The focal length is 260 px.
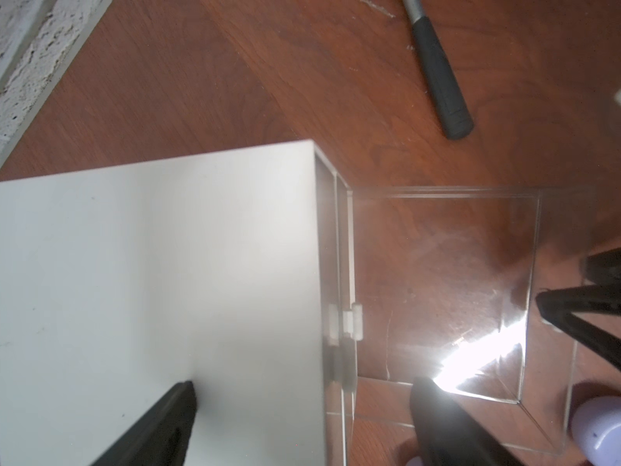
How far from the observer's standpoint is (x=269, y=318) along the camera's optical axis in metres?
0.087

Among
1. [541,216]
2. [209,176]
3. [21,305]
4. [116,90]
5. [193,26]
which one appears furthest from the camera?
[116,90]

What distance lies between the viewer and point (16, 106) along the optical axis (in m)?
0.312

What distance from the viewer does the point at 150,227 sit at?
3.73 inches

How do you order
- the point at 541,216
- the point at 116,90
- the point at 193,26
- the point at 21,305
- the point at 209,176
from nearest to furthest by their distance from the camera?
1. the point at 209,176
2. the point at 21,305
3. the point at 541,216
4. the point at 193,26
5. the point at 116,90

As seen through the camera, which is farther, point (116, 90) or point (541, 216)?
point (116, 90)

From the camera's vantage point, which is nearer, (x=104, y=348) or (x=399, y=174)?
(x=104, y=348)

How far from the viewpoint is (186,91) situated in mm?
251

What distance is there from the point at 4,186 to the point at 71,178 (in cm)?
3.7

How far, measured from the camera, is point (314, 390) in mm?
85

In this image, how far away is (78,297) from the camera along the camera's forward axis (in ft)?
0.340

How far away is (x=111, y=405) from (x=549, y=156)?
0.930 ft

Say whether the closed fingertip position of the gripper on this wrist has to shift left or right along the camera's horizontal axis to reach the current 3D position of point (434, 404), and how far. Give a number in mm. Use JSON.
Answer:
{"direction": "right", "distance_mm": 39}

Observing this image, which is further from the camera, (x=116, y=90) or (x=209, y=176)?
(x=116, y=90)

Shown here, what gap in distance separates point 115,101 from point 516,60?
360 millimetres

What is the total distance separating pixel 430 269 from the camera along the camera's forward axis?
0.208 m

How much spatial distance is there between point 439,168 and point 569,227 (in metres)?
0.094

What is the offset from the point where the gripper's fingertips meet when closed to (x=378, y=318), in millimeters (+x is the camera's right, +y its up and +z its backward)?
(59, -17, -127)

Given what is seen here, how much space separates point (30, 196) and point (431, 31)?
25.1cm

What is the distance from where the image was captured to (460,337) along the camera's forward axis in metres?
0.207

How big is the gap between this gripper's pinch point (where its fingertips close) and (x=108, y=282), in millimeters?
85

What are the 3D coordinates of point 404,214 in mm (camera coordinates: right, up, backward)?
(75, 13, -209)

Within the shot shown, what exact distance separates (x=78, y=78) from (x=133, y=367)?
0.335 metres

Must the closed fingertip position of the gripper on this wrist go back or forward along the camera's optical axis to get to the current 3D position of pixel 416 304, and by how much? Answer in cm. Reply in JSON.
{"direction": "forward", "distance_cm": 11.9}

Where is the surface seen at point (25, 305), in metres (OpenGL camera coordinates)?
(-0.124, -0.029, -0.110)

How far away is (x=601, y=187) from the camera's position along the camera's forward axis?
17.8 cm

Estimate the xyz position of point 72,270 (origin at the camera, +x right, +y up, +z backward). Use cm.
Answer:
(-9.7, -1.4, -10.4)
